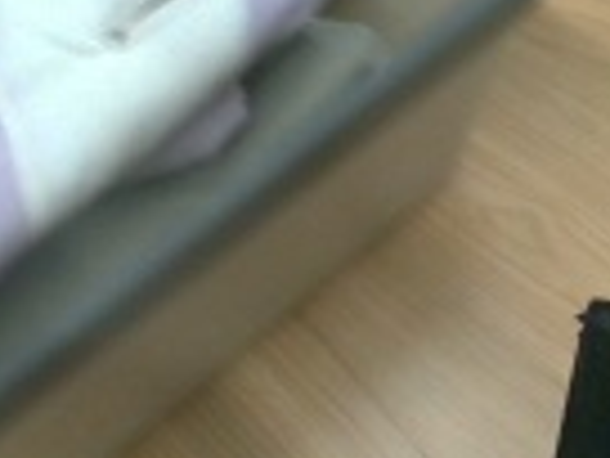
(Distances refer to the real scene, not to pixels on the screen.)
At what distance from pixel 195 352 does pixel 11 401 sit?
2.69 inches

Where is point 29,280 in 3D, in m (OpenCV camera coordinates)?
(-0.065, 0.012, 0.223)

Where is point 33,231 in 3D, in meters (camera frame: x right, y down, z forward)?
(-0.059, 0.000, 0.206)

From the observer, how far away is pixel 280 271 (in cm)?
23.4

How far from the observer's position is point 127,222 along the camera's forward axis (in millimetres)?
235

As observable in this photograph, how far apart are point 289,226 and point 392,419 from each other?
64mm

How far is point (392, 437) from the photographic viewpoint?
0.816ft

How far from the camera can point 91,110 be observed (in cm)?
21.3

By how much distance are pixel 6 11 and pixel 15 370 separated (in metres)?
0.094

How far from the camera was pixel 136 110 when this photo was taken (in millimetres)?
216

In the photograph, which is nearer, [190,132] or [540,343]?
[190,132]

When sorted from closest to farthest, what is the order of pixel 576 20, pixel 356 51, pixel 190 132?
pixel 190 132 < pixel 356 51 < pixel 576 20

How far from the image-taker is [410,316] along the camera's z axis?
0.267 metres

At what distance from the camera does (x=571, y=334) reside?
0.267 meters

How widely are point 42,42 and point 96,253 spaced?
0.051 metres

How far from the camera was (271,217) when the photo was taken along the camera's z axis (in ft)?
0.637

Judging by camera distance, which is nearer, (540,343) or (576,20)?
(540,343)

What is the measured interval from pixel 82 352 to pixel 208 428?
0.272ft

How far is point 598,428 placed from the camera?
96 mm

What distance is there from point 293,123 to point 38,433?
10.4 cm

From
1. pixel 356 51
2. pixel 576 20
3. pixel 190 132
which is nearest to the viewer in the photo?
pixel 190 132

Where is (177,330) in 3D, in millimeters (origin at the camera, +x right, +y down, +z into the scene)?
(-28, 22, 208)
